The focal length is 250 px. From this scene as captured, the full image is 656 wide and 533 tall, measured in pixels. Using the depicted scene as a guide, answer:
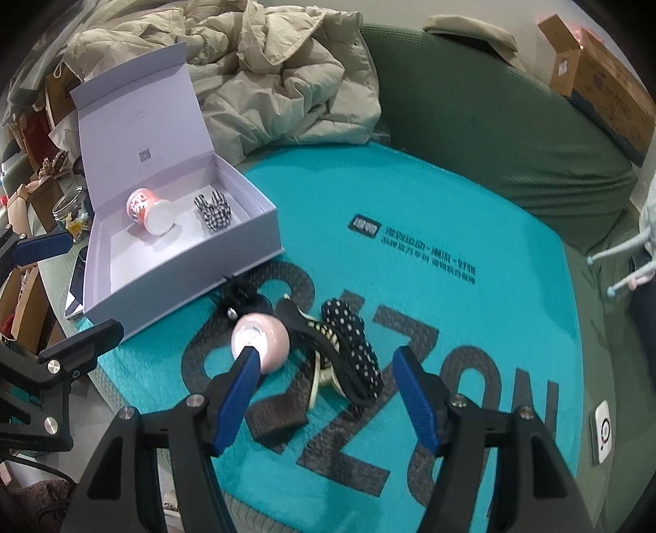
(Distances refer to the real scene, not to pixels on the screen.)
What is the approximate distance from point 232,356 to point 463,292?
268mm

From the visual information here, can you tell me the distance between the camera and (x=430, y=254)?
31.2cm

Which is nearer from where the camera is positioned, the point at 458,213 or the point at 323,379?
the point at 323,379

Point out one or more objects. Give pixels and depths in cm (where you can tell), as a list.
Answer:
- cream clip (316,379): 19.2 cm
- dark brown block (277,420): 15.2 cm
- teal printed mat (410,213): 36.2 cm
- round pink compact (260,342)

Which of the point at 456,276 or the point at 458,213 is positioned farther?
the point at 458,213

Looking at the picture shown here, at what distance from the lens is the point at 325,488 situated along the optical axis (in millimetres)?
149

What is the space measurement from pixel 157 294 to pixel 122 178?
0.241 metres

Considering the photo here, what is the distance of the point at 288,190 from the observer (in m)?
0.371

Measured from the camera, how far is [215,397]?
0.077 metres

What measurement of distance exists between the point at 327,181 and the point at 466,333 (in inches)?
12.26

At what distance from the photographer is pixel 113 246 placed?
283mm

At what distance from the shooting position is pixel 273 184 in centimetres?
38.1

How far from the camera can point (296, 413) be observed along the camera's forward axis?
6.28 inches

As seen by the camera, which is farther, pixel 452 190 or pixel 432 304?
pixel 452 190

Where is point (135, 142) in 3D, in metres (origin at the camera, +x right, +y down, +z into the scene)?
(-0.303, -0.226, 0.267)

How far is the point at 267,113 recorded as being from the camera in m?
0.378

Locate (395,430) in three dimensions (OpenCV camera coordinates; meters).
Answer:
(0.059, 0.124, 0.184)

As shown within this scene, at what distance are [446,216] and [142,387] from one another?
0.466 metres
